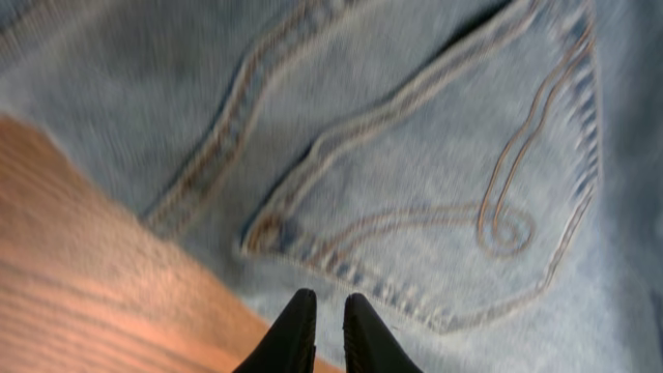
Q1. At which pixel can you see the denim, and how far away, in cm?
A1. (x=445, y=155), 16.4 centimeters

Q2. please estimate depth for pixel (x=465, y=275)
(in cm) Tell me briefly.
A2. Seen from the camera, pixel (x=465, y=275) lies at a depth of 19.3 centimeters.

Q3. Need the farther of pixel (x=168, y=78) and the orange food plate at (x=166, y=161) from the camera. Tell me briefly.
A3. The camera can't see the orange food plate from here.

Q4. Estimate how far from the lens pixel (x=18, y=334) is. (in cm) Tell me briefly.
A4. The depth of pixel (x=18, y=334) is 15.0 centimeters.

